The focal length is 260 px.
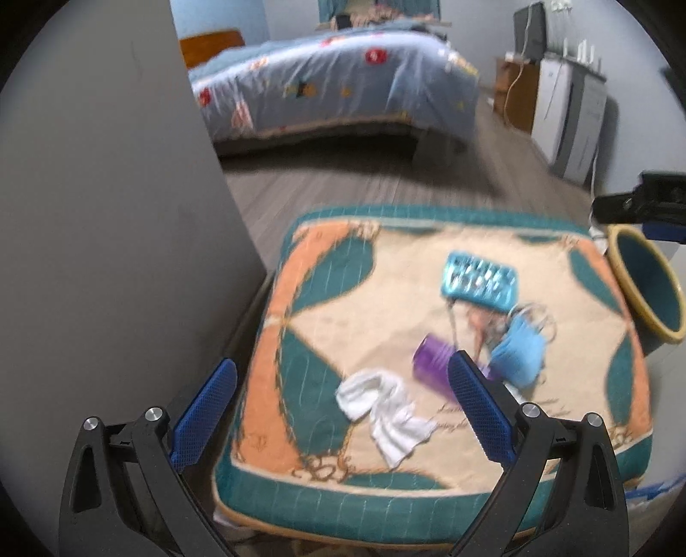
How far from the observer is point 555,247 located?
0.297 metres

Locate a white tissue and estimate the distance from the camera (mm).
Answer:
[382,407], 210 mm

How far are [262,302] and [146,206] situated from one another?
31.6 cm

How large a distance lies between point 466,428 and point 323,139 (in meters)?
1.272

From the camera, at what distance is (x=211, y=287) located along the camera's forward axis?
15.40 inches

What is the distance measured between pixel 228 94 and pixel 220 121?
0.472ft

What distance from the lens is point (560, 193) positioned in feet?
2.563

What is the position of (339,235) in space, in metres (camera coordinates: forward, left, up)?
(0.356, 0.005, 0.065)

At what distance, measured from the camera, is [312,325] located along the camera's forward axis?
0.281 metres

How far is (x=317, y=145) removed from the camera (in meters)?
1.154

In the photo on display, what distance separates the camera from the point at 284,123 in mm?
914

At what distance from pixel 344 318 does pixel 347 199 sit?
621 millimetres

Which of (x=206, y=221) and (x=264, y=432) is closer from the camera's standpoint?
(x=264, y=432)

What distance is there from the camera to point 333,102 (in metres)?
0.794

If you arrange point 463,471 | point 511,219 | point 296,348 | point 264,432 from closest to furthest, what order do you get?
point 463,471, point 264,432, point 296,348, point 511,219

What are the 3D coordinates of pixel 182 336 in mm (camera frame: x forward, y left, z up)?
(343, 245, -82)

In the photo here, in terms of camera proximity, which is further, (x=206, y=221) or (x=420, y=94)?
(x=420, y=94)

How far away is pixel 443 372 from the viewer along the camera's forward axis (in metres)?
0.212
